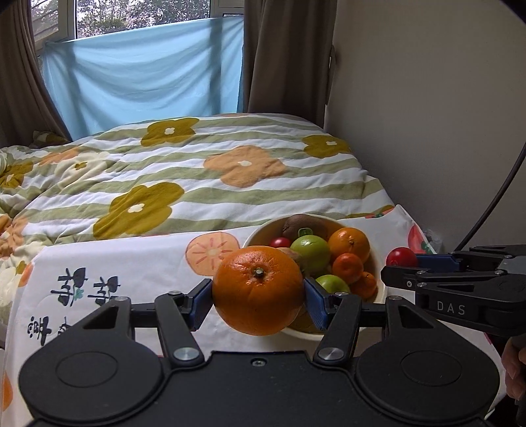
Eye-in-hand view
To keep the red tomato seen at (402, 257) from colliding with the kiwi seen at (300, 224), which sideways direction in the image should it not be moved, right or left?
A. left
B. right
A
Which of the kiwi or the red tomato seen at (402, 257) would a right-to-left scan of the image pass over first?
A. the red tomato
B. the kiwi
A
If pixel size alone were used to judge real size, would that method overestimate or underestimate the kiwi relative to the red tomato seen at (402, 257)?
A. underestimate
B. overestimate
A
